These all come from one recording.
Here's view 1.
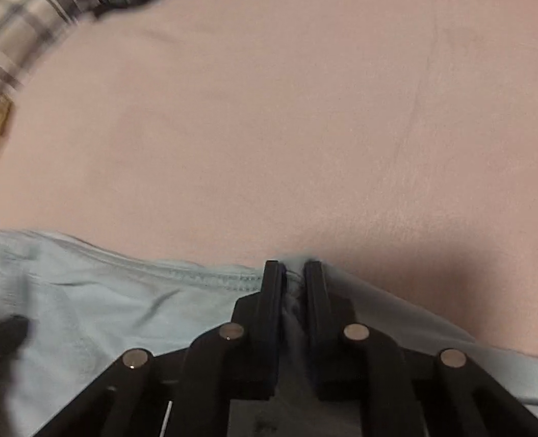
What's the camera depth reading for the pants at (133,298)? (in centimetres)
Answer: 13.4 centimetres
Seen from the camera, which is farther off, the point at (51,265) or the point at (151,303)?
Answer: The point at (51,265)
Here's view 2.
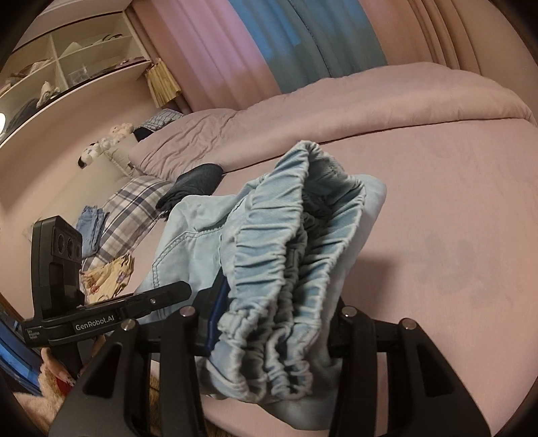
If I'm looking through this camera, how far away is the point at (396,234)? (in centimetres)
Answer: 24.0 centimetres
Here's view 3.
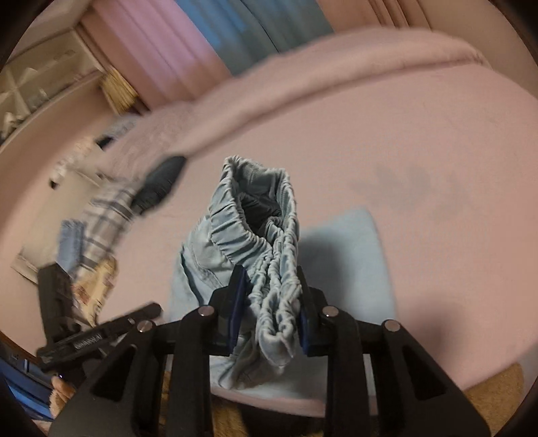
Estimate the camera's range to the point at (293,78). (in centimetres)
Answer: 52.7 centimetres
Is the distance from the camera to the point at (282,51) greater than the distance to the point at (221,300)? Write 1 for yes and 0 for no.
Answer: 1
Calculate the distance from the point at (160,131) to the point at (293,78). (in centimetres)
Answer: 87.5 centimetres
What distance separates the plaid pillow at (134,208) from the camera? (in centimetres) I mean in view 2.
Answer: 73.7 centimetres
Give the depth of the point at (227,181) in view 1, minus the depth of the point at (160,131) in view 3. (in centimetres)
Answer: -85.9 centimetres
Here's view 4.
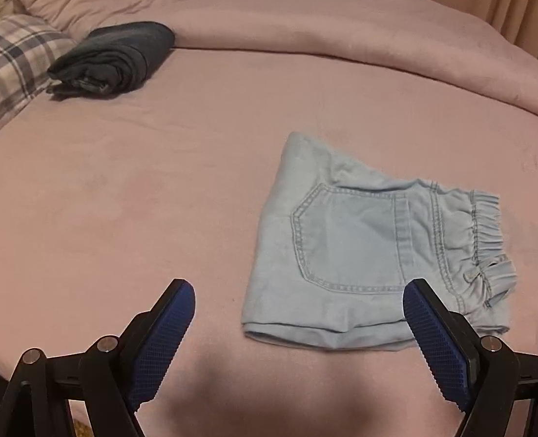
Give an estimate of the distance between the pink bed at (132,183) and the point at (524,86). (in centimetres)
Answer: 89.0 centimetres
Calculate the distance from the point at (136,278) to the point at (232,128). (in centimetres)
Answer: 24.8 centimetres
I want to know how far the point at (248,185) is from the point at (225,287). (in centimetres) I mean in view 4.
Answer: 13.1 centimetres
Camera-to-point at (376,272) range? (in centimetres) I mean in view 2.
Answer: 21.7 centimetres
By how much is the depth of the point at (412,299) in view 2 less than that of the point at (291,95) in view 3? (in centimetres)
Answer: 37.5 centimetres
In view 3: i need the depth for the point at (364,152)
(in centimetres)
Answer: 28.0 centimetres
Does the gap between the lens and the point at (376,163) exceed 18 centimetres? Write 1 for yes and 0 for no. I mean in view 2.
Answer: 1
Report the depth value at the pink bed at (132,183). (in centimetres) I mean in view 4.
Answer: 34.5 centimetres
